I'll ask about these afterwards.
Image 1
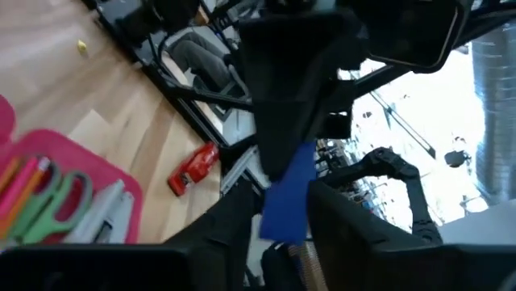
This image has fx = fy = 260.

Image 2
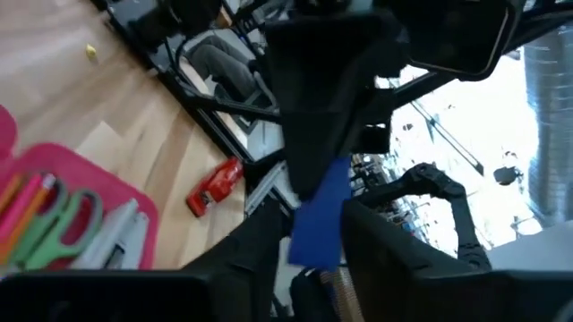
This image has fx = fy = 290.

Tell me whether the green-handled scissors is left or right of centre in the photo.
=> left
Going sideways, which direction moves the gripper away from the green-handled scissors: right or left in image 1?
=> right
